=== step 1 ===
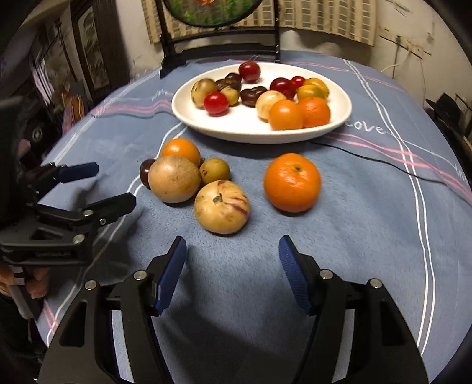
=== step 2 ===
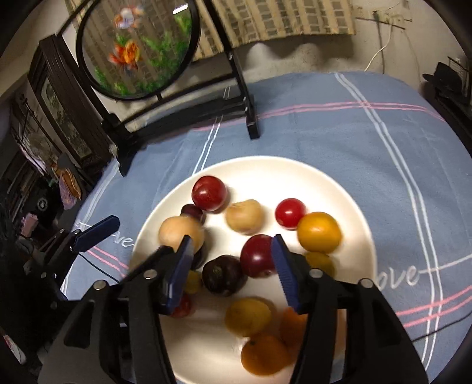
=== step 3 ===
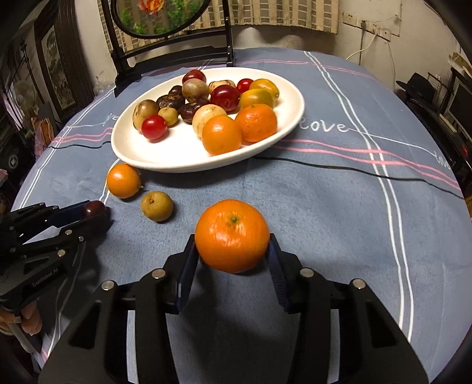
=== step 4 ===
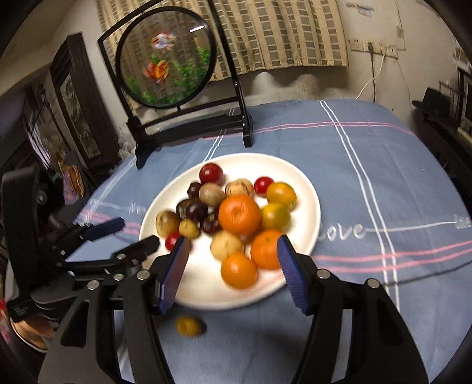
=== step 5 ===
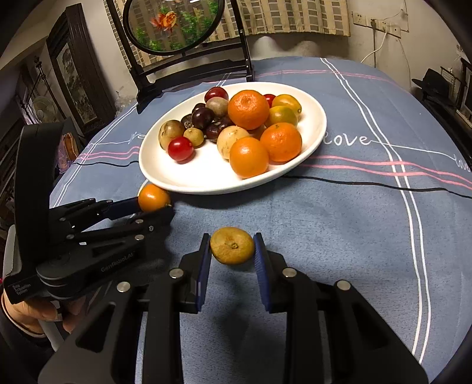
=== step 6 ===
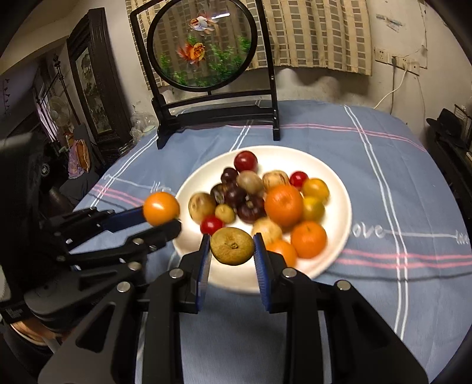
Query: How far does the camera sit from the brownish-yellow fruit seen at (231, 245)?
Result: 4.1 in or so.
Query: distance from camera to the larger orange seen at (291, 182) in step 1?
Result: Its depth is about 4.7 in.
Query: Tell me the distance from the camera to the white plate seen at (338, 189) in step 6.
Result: Around 9.0 in.
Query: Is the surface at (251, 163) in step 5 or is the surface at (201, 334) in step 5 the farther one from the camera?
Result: The surface at (251, 163) in step 5 is the farther one.
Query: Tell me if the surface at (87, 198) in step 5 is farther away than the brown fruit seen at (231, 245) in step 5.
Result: Yes.
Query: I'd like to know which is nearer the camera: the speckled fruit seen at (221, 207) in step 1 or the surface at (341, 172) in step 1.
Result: The closer one is the speckled fruit seen at (221, 207) in step 1.
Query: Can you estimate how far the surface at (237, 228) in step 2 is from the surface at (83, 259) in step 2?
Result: 13.4 in
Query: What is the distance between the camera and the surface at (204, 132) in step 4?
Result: About 18.7 in.
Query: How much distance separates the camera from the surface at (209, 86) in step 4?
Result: It's roughly 38.1 in from the lens.
